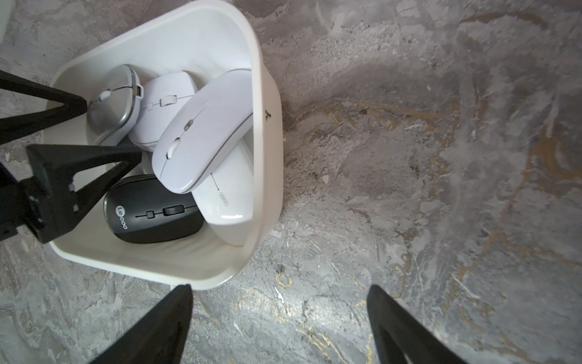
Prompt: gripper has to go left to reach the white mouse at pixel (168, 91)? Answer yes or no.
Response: Yes.

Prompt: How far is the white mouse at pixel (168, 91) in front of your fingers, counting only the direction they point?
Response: Around 133 mm forward.

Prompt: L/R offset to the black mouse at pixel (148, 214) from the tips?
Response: Estimate: 115 mm left.

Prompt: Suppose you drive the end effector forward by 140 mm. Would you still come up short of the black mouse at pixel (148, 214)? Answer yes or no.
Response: No.

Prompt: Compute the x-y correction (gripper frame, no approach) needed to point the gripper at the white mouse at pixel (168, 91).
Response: Shift 101 mm left and 72 mm up.

